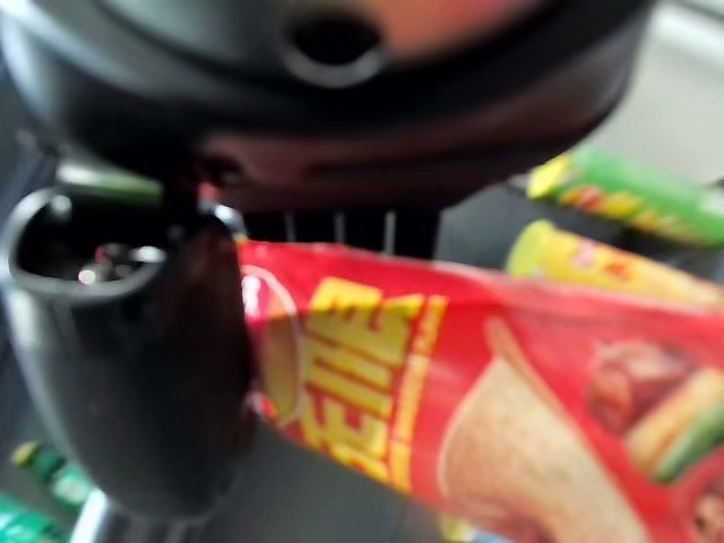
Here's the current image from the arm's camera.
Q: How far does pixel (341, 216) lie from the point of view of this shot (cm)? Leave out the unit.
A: 9.5
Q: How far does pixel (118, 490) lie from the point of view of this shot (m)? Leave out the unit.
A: 0.070
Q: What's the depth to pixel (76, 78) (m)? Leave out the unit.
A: 0.042
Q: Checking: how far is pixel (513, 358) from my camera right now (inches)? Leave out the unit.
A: 2.5
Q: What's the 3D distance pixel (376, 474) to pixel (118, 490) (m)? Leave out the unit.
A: 0.054
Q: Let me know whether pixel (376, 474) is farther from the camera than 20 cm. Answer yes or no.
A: no
